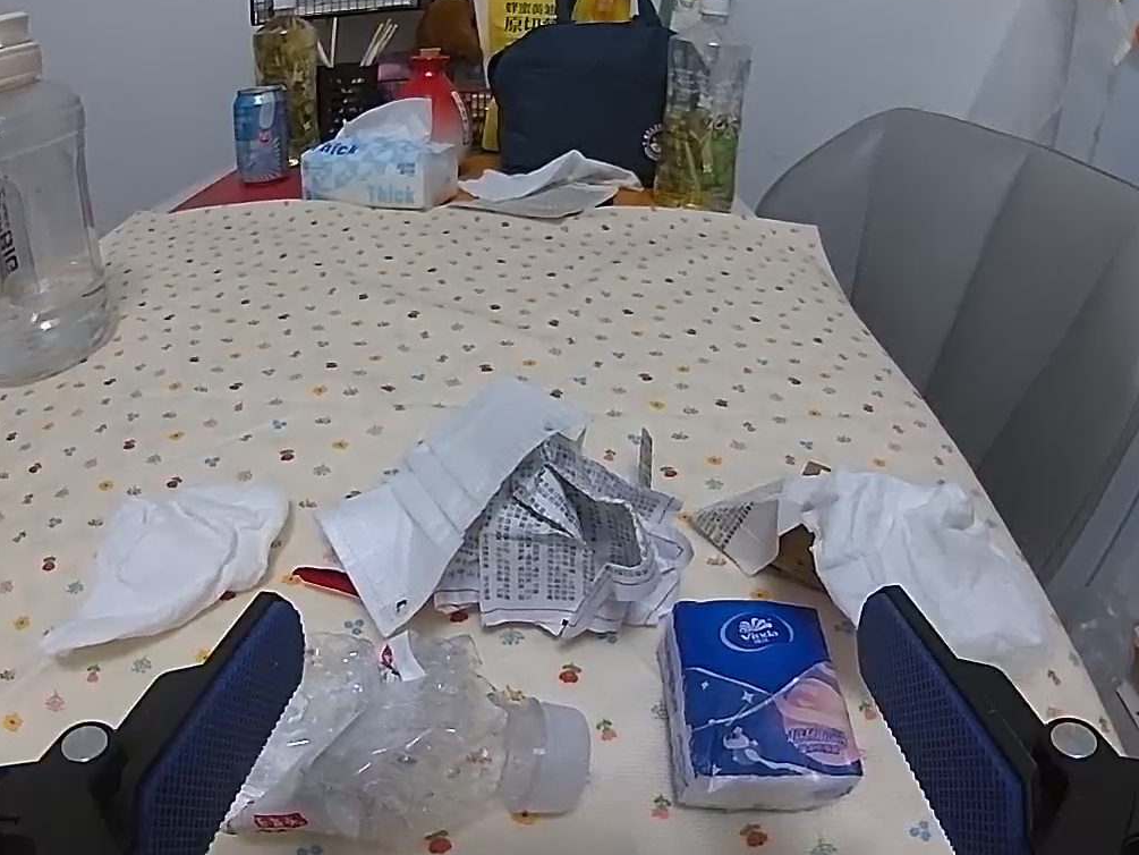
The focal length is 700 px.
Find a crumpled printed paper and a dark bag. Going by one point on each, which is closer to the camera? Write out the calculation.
Crumpled printed paper: pixel (533, 539), depth ≈ 21.8 cm
Dark bag: pixel (578, 74), depth ≈ 70.4 cm
Comparison: 21.8 < 70.4
Answer: crumpled printed paper
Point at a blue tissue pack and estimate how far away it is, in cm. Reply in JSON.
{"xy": [759, 720], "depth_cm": 18.1}
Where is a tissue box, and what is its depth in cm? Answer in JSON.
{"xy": [380, 164], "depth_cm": 60.9}
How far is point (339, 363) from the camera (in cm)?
38.3
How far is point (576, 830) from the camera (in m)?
0.169
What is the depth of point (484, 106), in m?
0.870
